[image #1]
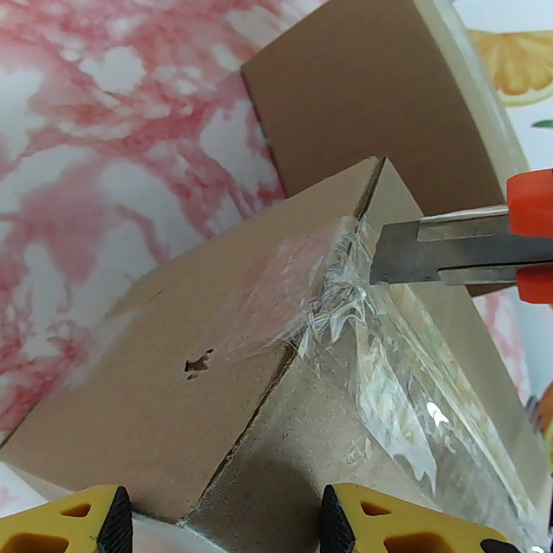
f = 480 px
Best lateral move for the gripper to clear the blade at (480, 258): left.
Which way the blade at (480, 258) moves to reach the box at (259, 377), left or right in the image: left.
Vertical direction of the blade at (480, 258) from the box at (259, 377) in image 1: up
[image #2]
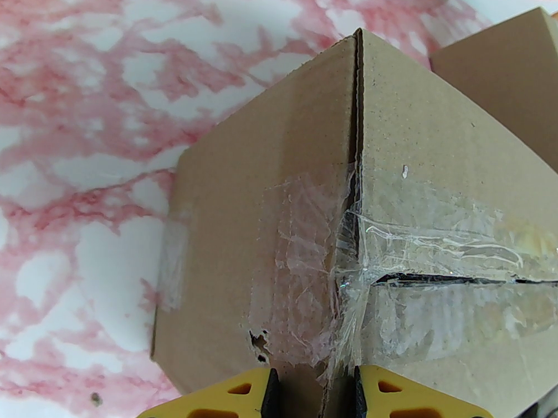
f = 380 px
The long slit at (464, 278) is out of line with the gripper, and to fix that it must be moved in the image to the left.
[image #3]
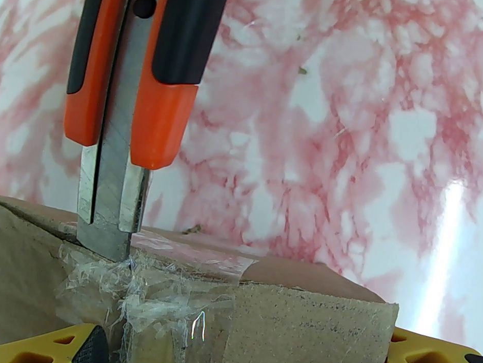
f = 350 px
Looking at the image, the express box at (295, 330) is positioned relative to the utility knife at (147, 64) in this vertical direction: down.
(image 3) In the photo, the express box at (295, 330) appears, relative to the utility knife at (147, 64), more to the right.
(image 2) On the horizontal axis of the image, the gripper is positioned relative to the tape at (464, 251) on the left.
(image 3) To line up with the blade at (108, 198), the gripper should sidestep left.
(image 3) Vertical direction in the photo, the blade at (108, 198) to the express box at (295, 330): down.
